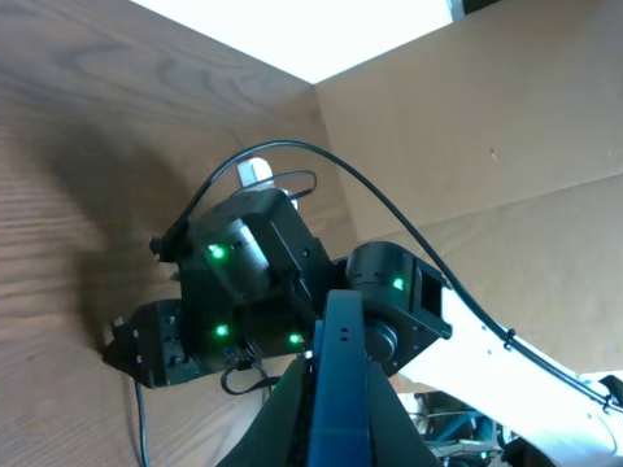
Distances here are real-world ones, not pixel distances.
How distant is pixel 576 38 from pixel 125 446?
96.0 centimetres

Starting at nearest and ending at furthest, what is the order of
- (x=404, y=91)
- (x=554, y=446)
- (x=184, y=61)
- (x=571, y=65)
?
(x=554, y=446) < (x=184, y=61) < (x=571, y=65) < (x=404, y=91)

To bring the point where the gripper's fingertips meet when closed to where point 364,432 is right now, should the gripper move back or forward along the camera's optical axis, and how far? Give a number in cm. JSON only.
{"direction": "back", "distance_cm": 2.8}

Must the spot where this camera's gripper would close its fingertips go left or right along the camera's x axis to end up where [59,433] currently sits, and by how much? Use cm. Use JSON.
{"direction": "left", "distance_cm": 20.3}

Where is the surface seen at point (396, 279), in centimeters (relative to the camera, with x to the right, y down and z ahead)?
(5.3, 2.9, 25.9)

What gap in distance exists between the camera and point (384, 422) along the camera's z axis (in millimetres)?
66

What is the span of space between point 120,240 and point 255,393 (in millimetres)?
266

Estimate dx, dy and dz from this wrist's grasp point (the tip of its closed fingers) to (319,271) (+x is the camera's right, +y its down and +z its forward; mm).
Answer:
(1, -8, 196)

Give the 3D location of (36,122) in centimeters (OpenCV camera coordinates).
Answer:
(-24.5, -9.9, 39.1)

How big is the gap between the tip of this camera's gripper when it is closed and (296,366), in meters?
0.013

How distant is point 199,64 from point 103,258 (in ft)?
1.174

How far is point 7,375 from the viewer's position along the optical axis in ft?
1.052

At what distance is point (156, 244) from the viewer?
14.70 inches

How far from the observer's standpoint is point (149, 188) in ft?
1.607

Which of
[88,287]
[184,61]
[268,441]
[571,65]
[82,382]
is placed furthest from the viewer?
[571,65]

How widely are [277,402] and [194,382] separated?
1.454ft

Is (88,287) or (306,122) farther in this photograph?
(306,122)

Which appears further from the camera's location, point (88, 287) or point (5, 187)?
point (88, 287)

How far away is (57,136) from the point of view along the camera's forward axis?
40.6 centimetres

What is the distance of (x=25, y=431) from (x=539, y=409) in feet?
1.218

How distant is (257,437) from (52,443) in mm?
359

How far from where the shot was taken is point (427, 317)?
0.834 feet

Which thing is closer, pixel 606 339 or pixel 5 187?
pixel 5 187

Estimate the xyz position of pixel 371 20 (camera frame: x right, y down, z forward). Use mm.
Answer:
(113, -398, 778)

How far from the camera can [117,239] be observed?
1.424ft

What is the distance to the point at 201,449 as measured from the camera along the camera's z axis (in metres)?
0.460

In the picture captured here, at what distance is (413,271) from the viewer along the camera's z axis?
276mm
